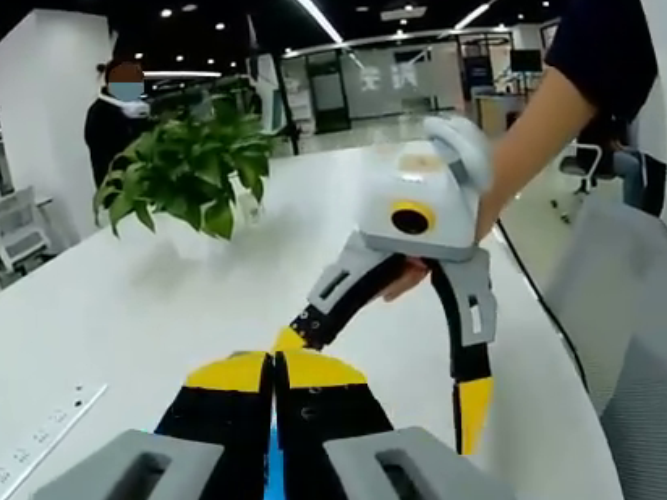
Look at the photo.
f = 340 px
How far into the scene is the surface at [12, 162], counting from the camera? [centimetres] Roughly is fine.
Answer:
Around 219 centimetres.
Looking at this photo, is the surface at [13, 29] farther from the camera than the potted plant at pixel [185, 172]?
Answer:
yes
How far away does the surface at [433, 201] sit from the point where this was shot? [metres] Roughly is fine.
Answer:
I'd estimate 0.18 metres.
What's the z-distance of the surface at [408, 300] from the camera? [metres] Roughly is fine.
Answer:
Looks like 0.50 metres.
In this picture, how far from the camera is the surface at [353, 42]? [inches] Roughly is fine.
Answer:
Close to 198 inches.
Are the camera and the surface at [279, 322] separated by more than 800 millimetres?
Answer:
no
